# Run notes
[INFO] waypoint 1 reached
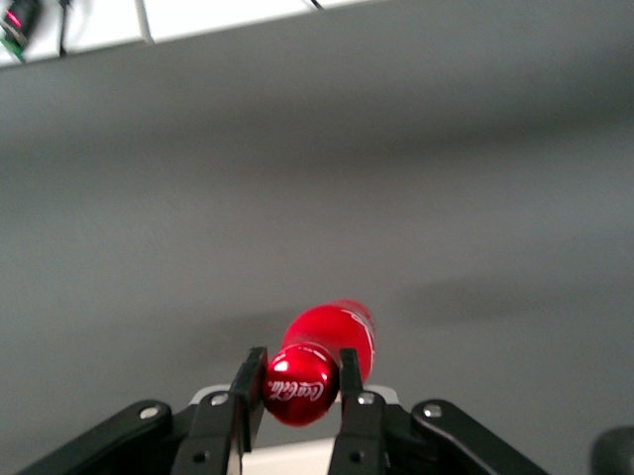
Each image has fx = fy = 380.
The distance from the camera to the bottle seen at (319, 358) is 0.142 metres.
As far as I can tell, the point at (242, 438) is 0.117 metres from the camera.
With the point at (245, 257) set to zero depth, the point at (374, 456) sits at -0.421 metres.
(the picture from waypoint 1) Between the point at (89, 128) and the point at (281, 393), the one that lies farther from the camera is the point at (89, 128).
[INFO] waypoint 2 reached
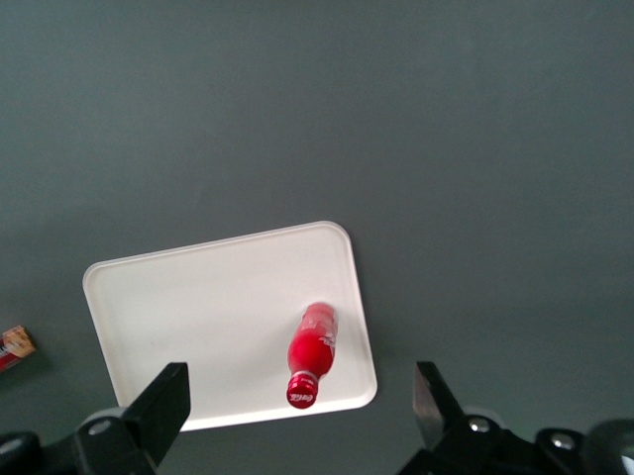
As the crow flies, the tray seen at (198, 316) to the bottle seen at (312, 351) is 0.220 metres.
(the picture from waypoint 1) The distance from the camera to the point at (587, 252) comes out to 0.479 metres.
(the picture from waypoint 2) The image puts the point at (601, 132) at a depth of 0.459 metres.
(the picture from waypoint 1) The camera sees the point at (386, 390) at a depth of 0.130 metres.
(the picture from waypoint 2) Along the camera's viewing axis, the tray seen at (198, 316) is 0.529 metres out.
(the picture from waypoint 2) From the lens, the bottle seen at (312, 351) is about 0.379 metres away.
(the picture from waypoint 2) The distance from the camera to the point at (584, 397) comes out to 0.516 metres.
